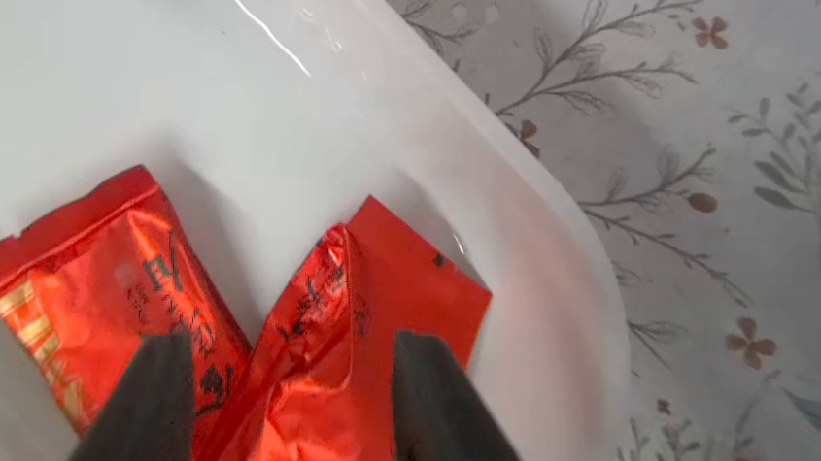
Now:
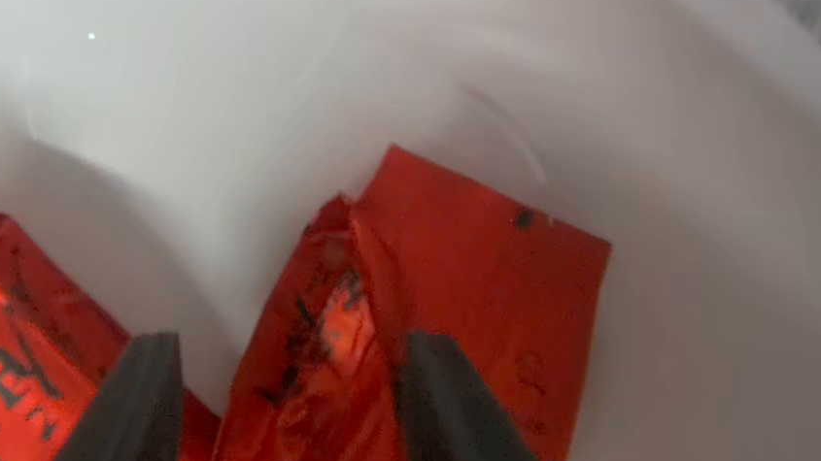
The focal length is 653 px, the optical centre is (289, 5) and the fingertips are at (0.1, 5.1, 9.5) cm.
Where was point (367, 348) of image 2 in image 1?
[343, 312]
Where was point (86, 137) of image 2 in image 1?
[208, 167]
